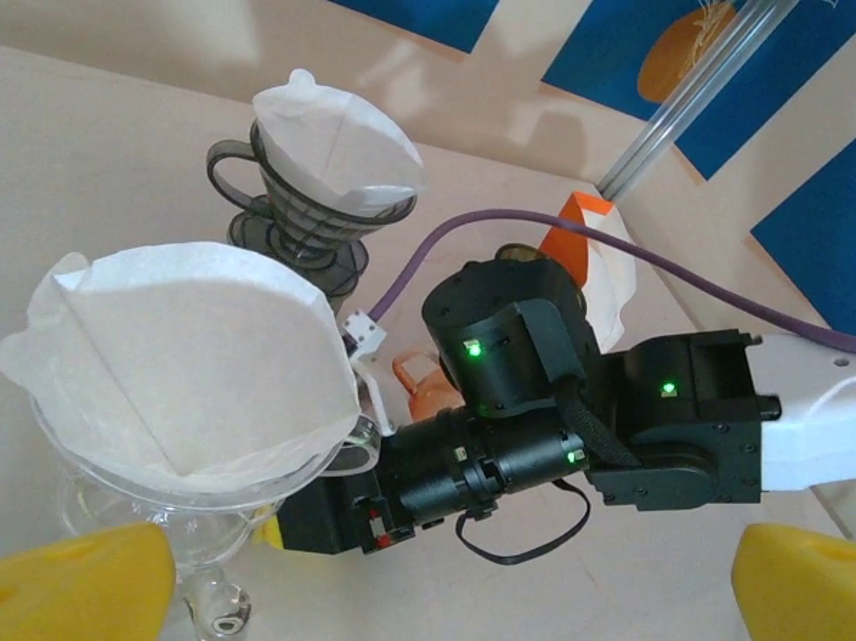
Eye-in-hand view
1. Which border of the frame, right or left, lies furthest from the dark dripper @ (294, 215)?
Right
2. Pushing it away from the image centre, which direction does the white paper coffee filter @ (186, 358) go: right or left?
Left
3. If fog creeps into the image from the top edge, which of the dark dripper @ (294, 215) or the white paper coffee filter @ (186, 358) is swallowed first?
The dark dripper
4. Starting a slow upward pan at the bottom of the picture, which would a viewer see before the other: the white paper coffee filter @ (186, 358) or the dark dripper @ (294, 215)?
The white paper coffee filter
